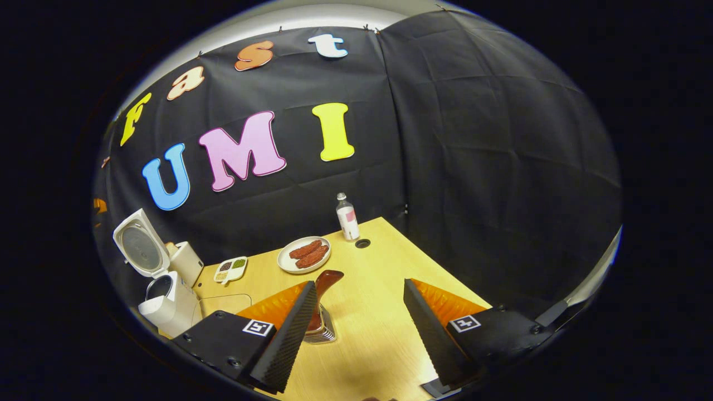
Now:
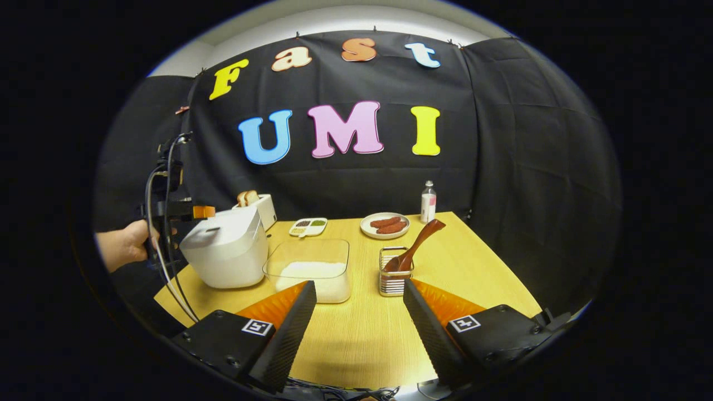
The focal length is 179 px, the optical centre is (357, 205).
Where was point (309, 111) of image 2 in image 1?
[200, 140]
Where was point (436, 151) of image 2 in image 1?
[350, 152]
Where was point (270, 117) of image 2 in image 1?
[166, 155]
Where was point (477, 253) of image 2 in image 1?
[420, 271]
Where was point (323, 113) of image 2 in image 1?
[214, 139]
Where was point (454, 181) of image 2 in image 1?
[377, 180]
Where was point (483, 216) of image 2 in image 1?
[422, 211]
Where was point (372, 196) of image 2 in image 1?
[288, 220]
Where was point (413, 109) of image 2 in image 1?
[315, 109]
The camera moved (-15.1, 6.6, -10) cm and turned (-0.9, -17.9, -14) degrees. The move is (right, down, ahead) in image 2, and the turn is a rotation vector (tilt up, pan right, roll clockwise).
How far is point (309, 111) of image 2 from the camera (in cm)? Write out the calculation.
Same point in image 1: (200, 140)
Lens distortion: too large to triangulate
Estimated depth ~ 75.6 cm
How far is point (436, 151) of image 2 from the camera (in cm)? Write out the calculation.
Same point in image 1: (350, 152)
Lens distortion: too large to triangulate
Estimated depth ~ 85.3 cm
